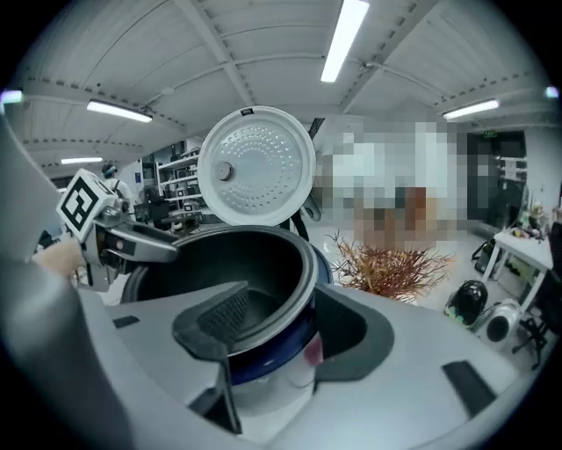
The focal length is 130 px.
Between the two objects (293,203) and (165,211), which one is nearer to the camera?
(293,203)

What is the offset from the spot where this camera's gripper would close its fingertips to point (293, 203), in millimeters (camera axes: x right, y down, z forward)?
(34, -89, 162)

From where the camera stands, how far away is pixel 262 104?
2302mm

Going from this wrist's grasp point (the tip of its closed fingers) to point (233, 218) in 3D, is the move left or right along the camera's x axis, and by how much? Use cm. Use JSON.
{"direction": "left", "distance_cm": 9.7}

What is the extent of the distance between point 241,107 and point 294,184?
329.8 cm

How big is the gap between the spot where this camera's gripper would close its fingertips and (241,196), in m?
0.225

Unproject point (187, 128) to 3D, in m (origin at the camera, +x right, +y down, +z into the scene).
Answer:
(-2.379, -2.361, 2.583)

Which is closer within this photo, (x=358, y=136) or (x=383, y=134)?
(x=383, y=134)

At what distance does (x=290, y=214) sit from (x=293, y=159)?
11.2 centimetres

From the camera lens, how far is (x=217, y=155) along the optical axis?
0.272 meters

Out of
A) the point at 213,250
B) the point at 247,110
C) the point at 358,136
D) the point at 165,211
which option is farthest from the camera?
the point at 358,136

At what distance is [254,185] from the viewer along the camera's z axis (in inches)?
11.02

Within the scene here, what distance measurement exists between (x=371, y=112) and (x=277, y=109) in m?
3.816

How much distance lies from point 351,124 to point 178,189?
201.26 inches

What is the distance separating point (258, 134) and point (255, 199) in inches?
5.56

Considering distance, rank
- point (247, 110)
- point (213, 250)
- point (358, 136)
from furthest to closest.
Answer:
point (358, 136), point (247, 110), point (213, 250)

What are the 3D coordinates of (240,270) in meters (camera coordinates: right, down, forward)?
(-0.057, 0.069, 0.176)

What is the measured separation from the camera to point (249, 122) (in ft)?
0.804

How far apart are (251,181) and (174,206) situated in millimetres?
4169

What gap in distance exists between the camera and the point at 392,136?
2.265 m

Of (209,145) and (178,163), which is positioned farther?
(178,163)

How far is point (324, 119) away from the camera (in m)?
3.306

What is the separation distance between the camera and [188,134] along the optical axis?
2.627 metres

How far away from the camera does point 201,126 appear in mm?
2559

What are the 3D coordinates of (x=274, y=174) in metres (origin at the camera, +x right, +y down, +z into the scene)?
(-0.013, -0.097, 0.270)

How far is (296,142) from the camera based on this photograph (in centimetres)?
24.3
